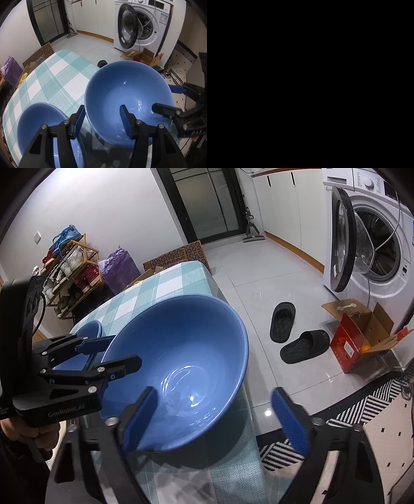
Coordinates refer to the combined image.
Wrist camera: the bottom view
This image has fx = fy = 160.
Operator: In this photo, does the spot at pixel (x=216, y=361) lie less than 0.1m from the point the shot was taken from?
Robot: no
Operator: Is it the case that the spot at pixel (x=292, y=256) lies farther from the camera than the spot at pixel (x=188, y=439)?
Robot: yes
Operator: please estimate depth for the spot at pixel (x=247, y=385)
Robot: 0.652m from the camera.
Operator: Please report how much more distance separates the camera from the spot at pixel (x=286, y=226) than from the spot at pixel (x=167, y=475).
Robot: Around 0.906m deeper.
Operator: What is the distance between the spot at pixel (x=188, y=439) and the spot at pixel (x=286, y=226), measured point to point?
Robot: It comes to 1.666m.
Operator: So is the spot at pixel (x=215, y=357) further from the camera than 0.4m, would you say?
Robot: no
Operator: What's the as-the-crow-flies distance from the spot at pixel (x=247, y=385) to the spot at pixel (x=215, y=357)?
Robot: Approximately 0.511m.
